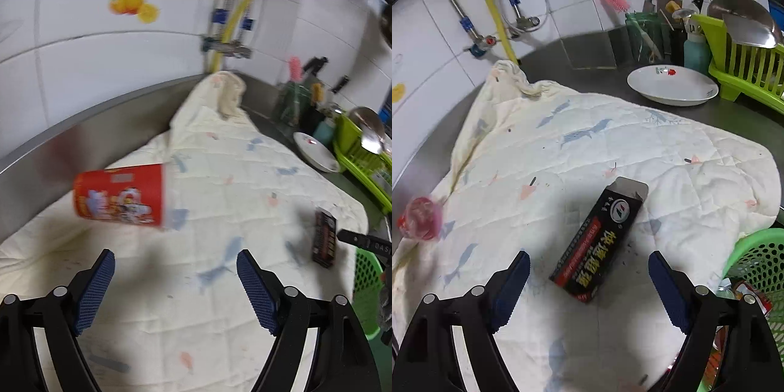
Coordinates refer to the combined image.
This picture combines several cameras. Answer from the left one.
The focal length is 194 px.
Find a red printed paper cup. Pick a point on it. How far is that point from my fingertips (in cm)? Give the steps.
Where the fingertips would meet: at (175, 251), depth ≈ 13.1 cm
Red printed paper cup: at (119, 196), depth ≈ 19.5 cm
Forward = object depth - fingertip depth = 19.5 - 13.1 = 6.4 cm
Right of the fingertips ≈ -5.8 cm
Down from the fingertips ≈ -4.0 cm
Straight-line distance = sqrt(forward^2 + right^2 + down^2) = sqrt(6.4^2 + (-5.8)^2 + (-4.0)^2) = 9.5 cm
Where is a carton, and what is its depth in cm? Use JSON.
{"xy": [324, 239], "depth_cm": 25.9}
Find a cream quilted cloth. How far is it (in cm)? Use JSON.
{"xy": [206, 193], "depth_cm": 30.9}
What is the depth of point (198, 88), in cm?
36.9
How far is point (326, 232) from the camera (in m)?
0.269
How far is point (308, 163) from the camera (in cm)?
45.3
